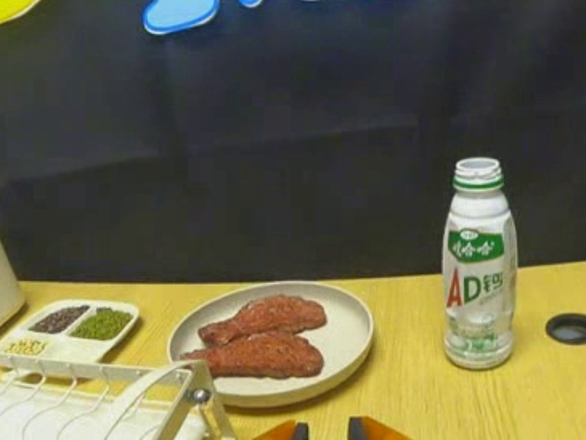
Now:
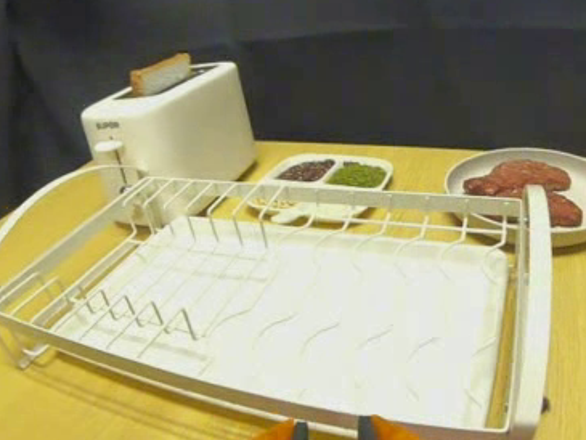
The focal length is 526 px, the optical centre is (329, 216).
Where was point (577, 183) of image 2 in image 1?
[332, 318]
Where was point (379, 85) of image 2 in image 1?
[136, 216]
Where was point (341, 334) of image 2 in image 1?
out of view
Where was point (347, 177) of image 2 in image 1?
[92, 327]
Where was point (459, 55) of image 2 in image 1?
[209, 177]
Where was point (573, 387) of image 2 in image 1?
out of view
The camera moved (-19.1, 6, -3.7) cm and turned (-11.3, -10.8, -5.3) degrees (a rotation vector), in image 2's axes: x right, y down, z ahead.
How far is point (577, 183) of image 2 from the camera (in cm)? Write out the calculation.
Same point in image 1: (332, 318)
Lens distortion: too large to triangulate
Depth ≈ 56.7 cm
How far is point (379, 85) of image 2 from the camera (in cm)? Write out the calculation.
Same point in image 1: (136, 216)
Lens distortion: too large to triangulate
Depth ≈ 72.2 cm
